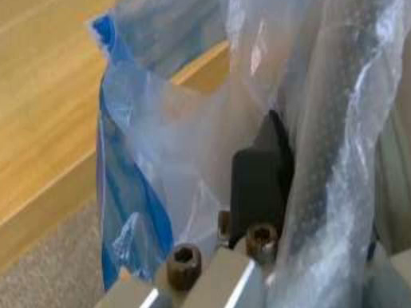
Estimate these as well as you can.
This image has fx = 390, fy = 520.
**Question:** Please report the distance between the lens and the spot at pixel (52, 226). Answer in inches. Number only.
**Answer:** 16.0

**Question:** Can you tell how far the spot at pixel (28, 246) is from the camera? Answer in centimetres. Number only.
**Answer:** 40.2

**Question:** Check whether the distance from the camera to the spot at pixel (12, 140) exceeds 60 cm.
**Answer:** No.

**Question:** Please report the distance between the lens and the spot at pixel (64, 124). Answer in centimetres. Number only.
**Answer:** 35.5

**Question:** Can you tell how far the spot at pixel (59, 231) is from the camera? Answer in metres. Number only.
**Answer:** 0.420

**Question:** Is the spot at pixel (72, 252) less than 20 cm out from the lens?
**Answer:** No.

